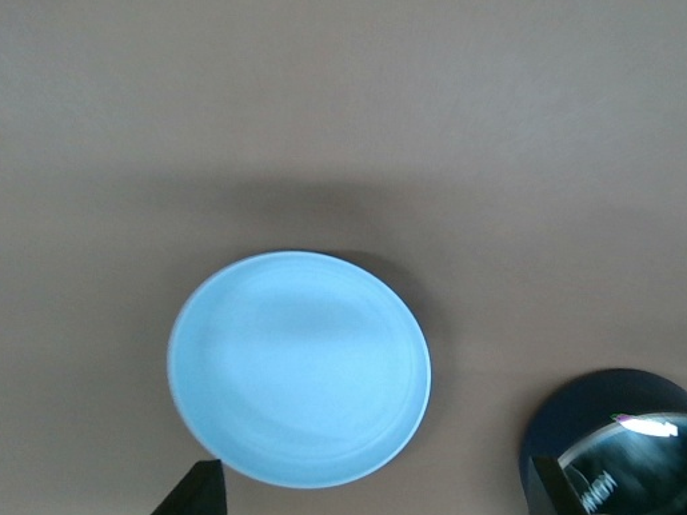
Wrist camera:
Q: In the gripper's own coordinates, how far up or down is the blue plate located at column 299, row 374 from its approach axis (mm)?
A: Down 46 millimetres
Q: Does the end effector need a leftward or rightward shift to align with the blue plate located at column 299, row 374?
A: Left
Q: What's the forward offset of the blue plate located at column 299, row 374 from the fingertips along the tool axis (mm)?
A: 251 millimetres
